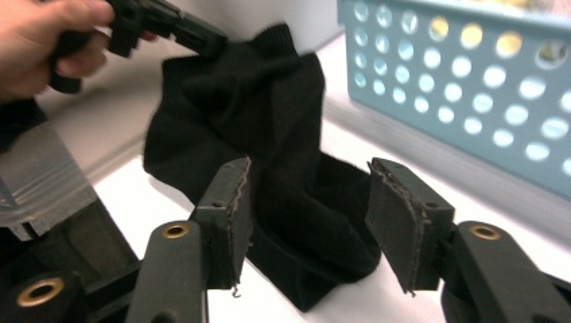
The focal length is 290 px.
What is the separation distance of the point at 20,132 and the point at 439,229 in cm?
31.4

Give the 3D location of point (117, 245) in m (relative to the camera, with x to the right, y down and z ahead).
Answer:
(-0.159, 0.080, 0.277)

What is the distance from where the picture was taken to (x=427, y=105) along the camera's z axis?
0.170m

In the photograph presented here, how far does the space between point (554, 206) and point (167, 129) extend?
22.0cm

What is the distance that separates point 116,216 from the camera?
0.589 ft

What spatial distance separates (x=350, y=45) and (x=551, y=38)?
100 millimetres

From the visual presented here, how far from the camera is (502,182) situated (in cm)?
15.5

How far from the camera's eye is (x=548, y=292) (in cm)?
4.9

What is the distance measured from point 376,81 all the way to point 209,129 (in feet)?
0.376

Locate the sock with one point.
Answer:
(270,115)

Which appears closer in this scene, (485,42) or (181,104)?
(485,42)

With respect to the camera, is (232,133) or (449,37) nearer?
(449,37)

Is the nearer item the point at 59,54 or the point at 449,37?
the point at 449,37

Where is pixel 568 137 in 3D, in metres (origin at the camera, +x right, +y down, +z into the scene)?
(0.123, -0.010, 0.126)

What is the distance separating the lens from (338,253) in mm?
124

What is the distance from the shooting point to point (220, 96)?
0.197 metres

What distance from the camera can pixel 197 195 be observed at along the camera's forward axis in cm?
16.8

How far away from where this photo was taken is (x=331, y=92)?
0.752ft
